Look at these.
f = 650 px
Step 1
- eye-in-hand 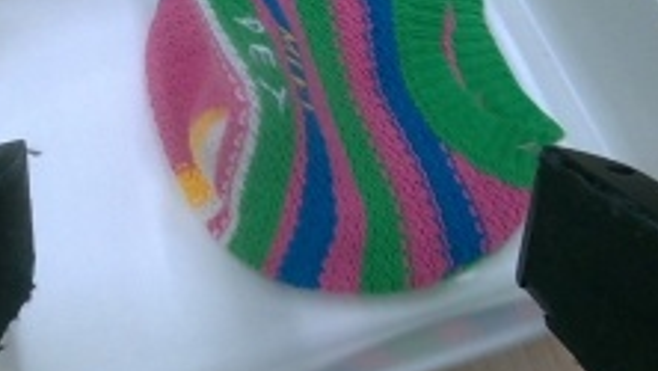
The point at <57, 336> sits 0.219 m from the camera.
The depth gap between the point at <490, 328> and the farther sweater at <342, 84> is 0.092 m.
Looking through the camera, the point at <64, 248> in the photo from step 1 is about 0.229 m away.
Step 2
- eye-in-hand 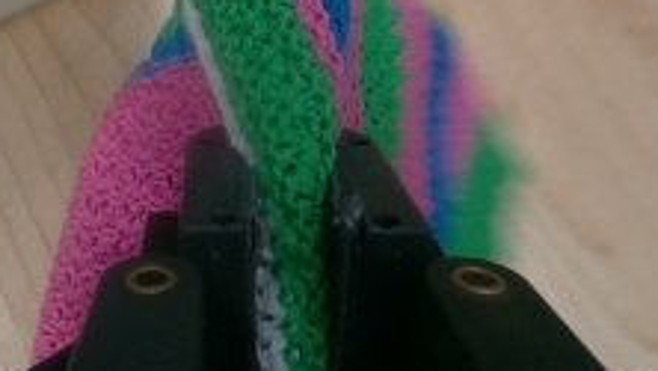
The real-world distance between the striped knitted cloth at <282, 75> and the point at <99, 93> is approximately 0.092 m.
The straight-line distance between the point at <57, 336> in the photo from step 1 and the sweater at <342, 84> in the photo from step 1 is 0.140 m.
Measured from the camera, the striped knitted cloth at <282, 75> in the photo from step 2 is 0.092 m away.
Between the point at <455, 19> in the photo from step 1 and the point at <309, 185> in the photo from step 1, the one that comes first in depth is the point at <309, 185> in the photo from step 1.
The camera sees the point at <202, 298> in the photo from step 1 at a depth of 0.232 m.
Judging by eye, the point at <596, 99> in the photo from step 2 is 0.224 m from the camera.
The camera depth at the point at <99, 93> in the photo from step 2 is 0.166 m.
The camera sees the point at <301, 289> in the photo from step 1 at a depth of 0.239 m.
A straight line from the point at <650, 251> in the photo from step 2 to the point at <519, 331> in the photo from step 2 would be 0.173 m long.
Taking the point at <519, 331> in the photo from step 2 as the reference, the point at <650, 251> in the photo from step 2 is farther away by 0.153 m.
